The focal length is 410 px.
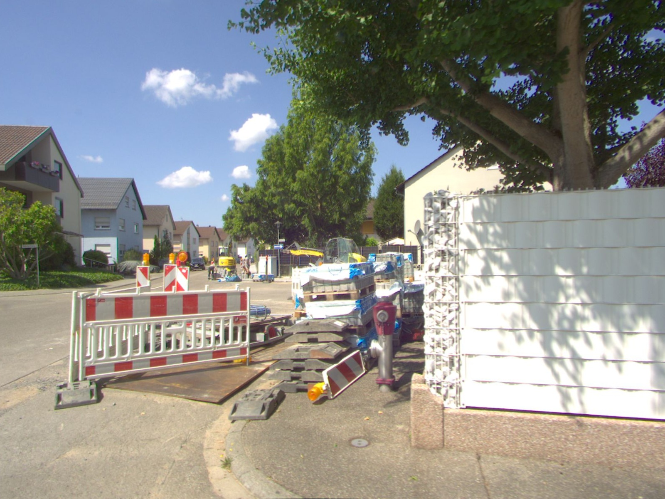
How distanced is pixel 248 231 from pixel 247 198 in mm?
3279

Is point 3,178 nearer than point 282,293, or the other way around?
point 282,293

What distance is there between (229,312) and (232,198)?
3003 centimetres

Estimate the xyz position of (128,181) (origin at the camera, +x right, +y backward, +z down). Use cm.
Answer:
(-2429, -4769, -781)

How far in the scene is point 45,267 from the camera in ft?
80.4

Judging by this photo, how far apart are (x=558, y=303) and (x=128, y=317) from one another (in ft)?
14.7

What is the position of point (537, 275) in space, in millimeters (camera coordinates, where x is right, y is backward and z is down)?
(1563, -3199, 196)

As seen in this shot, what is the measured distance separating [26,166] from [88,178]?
24.6m

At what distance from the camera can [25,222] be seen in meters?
20.3

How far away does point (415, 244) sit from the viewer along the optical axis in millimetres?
29509

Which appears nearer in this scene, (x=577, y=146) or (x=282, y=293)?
(x=577, y=146)

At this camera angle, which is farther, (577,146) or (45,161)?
(45,161)

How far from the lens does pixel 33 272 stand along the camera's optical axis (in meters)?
22.3

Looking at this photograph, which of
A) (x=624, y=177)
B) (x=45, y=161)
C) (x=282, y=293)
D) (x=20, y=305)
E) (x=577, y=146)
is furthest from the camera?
(x=45, y=161)

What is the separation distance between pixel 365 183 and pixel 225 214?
1309 centimetres

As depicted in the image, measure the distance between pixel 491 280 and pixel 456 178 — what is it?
27.0m

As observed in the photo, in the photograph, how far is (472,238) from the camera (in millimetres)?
3279

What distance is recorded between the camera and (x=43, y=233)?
20528mm

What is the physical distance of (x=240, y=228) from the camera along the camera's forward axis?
3393 centimetres

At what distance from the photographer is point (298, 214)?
1174 inches

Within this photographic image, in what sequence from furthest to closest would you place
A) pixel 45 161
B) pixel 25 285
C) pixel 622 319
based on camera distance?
pixel 45 161 → pixel 25 285 → pixel 622 319

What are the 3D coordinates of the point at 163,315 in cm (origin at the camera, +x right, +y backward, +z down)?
(-212, -501, 79)

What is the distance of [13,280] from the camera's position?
19.6m
